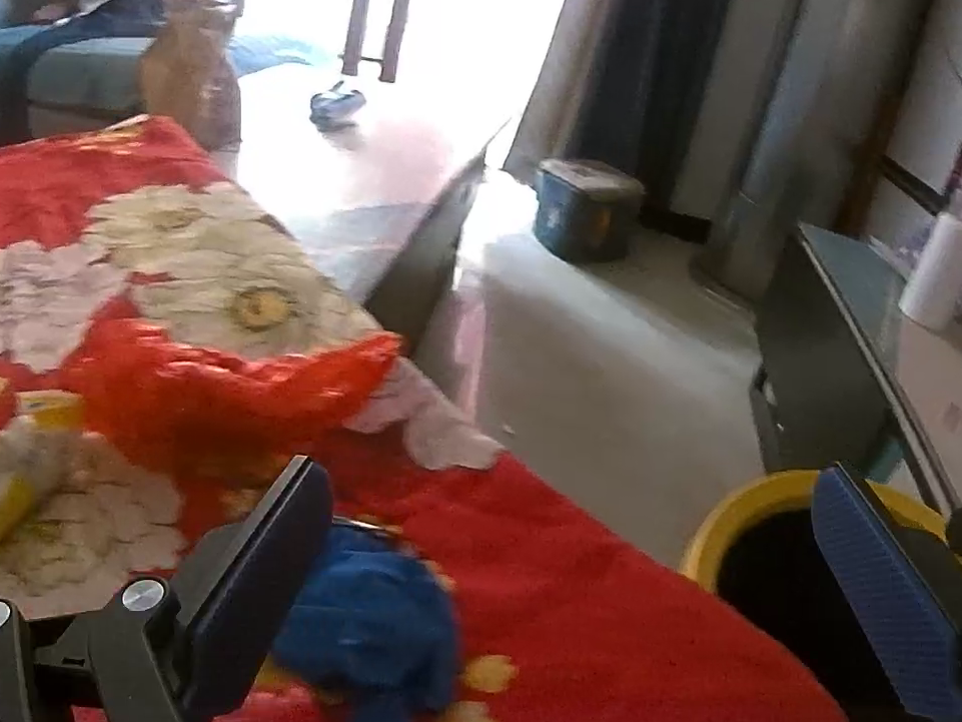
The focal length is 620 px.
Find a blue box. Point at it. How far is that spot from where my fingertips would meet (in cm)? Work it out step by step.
Where the fingertips would meet: at (573, 460), depth ≈ 13.1 cm
Blue box: at (588, 203), depth ≈ 180.0 cm
Forward = object depth - fingertip depth = 180.0 - 13.1 = 166.9 cm
Right of the fingertips ≈ 4.1 cm
Down from the fingertips ≈ -31.8 cm
Distance = sqrt(forward^2 + right^2 + down^2) = sqrt(166.9^2 + 4.1^2 + (-31.8)^2) = 170.0 cm
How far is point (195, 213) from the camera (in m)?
0.401
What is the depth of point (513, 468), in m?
0.274
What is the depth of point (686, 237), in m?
2.218
